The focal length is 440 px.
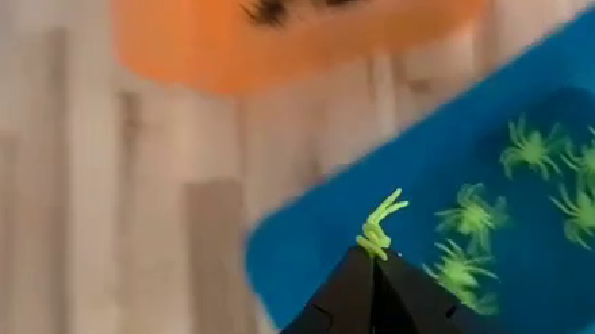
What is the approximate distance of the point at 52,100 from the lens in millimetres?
320

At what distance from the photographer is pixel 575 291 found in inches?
7.69

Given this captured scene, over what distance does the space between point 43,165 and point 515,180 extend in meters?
0.30

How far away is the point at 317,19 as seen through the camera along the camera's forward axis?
25.8 cm

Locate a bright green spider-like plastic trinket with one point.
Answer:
(377, 233)

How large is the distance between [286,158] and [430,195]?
84 mm

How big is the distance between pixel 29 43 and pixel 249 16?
0.571 feet

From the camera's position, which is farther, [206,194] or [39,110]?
[39,110]

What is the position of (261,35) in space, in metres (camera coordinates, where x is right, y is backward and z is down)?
(-0.021, -0.269, -0.078)

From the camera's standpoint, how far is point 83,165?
0.30 meters

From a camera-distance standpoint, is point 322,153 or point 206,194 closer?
point 322,153

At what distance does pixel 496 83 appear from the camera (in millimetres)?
176

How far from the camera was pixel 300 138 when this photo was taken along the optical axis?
10.01 inches

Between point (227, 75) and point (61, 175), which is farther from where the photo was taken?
point (61, 175)

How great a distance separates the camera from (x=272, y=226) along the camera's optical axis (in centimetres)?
19.1

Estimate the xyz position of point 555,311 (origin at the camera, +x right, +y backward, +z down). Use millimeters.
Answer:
(124, -197, 70)

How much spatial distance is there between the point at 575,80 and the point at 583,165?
4.1 centimetres

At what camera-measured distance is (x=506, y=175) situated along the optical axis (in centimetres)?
21.2
